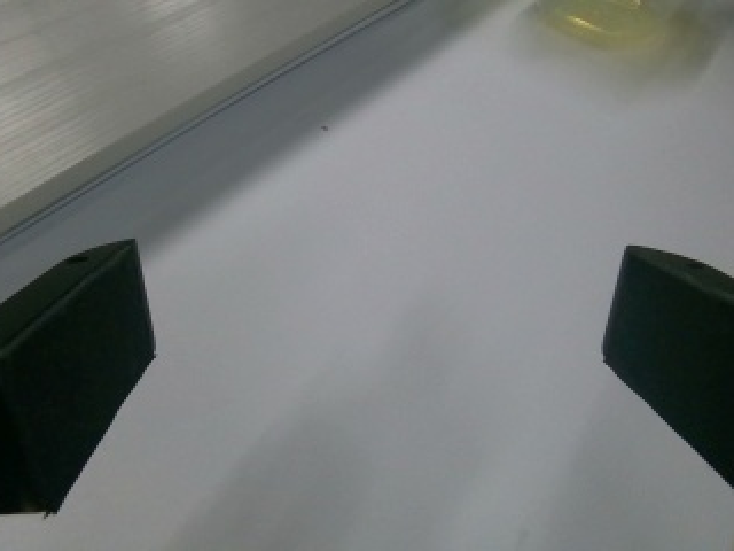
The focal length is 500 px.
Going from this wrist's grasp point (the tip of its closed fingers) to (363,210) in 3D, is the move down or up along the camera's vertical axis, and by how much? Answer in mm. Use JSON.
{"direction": "up", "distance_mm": 28}

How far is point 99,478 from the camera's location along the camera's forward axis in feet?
0.44

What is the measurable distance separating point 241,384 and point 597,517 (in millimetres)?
108

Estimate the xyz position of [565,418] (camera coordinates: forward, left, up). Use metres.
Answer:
(0.155, -0.061, -0.044)

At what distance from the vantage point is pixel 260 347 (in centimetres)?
16.1

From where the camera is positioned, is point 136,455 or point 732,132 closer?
point 136,455

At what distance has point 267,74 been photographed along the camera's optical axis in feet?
0.79

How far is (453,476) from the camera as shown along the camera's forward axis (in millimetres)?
142

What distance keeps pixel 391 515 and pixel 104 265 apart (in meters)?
0.10

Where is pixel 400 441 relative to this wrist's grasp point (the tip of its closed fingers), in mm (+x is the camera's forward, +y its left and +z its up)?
(35, -5, -47)

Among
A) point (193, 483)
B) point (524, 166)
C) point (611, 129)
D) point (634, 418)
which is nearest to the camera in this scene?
point (193, 483)

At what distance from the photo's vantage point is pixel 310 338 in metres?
0.17

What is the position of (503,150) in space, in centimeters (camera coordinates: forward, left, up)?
(23.1, -6.2, 5.7)

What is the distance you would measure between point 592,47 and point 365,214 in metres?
0.20

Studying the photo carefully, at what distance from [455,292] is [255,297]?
0.07 meters

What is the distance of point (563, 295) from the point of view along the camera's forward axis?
0.18 meters

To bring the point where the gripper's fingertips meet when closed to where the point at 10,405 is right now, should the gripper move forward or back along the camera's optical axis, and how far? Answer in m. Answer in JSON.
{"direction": "back", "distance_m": 0.054}

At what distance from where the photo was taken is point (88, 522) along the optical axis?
4.97 inches

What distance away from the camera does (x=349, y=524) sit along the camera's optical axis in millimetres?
132

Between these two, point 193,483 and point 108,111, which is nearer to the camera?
point 193,483

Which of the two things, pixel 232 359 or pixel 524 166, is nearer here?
pixel 232 359

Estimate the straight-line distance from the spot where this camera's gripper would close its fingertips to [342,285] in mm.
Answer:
68

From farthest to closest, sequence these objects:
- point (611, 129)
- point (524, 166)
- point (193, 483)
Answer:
point (611, 129) → point (524, 166) → point (193, 483)

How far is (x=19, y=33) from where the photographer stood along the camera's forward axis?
9.13 inches

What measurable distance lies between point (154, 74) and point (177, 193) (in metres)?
0.06

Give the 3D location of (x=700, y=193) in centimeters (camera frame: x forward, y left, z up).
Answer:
(22.5, -14.7, 3.6)

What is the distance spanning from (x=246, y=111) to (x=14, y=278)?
122mm
